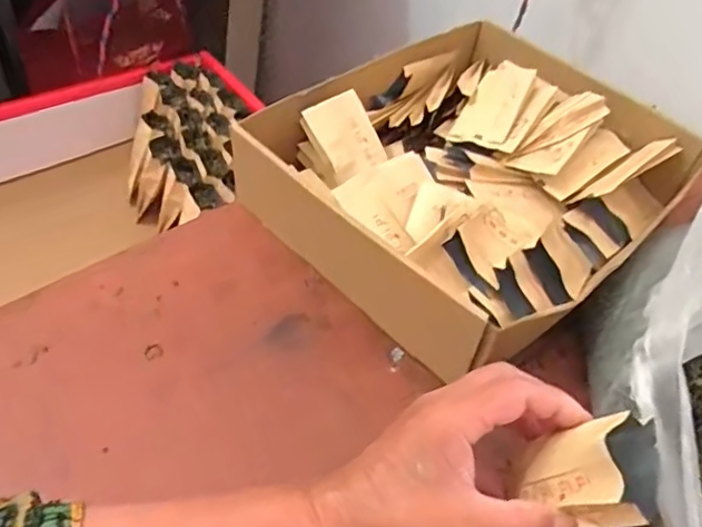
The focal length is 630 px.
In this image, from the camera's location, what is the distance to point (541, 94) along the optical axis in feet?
1.93

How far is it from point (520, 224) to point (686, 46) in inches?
16.85

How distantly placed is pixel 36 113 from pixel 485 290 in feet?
1.90

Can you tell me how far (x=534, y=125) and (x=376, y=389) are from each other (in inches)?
11.14

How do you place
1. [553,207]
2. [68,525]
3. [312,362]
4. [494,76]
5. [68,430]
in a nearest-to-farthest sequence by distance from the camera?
1. [68,525]
2. [68,430]
3. [312,362]
4. [553,207]
5. [494,76]

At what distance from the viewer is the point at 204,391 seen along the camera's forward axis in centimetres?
44.4

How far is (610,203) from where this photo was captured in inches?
21.19

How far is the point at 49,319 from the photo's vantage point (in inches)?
18.40

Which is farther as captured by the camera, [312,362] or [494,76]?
[494,76]

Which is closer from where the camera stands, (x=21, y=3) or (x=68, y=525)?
(x=68, y=525)

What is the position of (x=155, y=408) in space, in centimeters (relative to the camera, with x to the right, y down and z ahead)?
(-13.2, 9.8, 43.0)

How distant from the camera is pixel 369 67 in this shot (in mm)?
568

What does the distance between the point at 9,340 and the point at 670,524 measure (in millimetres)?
433

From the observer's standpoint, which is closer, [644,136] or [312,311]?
[312,311]

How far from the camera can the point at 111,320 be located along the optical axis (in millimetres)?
468

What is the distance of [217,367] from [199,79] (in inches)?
17.98

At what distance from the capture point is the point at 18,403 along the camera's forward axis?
0.42 metres

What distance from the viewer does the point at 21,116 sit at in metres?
0.73

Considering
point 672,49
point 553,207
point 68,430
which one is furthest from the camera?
point 672,49

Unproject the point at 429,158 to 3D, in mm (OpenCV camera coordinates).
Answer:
(71, -94, 561)

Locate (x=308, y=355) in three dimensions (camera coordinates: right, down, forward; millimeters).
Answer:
(-31, 68, 464)

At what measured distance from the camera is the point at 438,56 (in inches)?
24.29

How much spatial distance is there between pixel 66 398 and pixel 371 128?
31.9 centimetres
